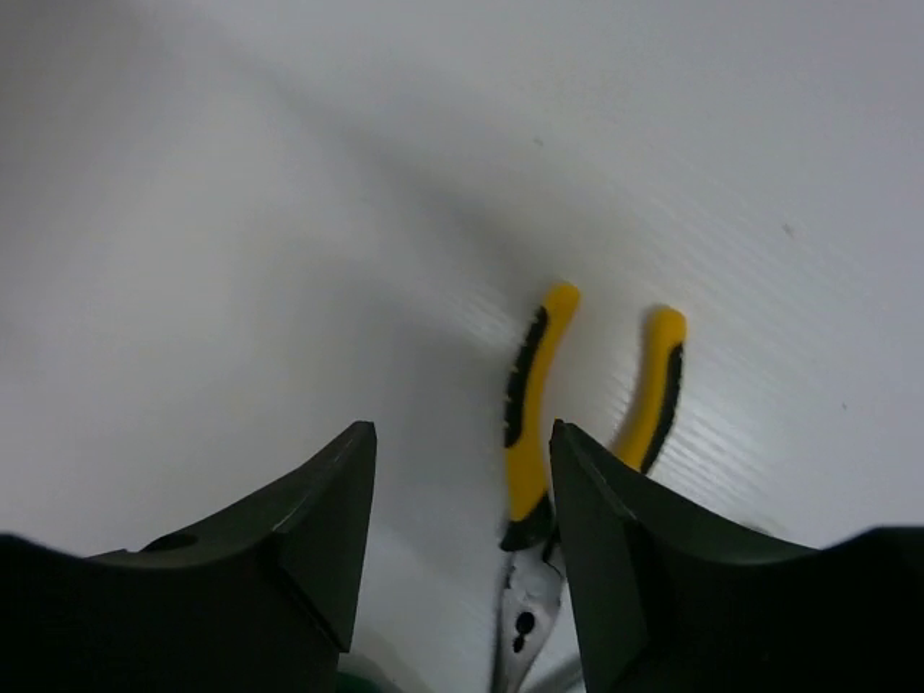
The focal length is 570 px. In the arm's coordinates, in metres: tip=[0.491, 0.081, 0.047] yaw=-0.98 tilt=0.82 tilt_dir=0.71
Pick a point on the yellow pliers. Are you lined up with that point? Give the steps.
Yellow pliers: pixel (530, 406)
Spot straight below the gripper: (483, 405)
Gap right in the image ≈ 0.018 m
Gap up in the image ≈ 0.001 m
Image right, in the arm's axes = (cos(yaw), sin(yaw)) = (cos(-0.98), sin(-0.98)) = (0.557, -0.830)
Image up, in the arm's axes = (-sin(yaw), cos(yaw)) = (0.830, 0.557)
Move = gap right × image right + gap up × image up = 0.018 × (0.557, -0.830) + 0.001 × (0.830, 0.557) = (0.011, -0.014) m
Target = tip + move = (0.491, 0.081) + (0.011, -0.014) = (0.502, 0.067) m
Length of the move = √(0.011² + (-0.014)²) = 0.018 m
Lined up (within 0.02 m)? 0.018 < 0.02, so yes
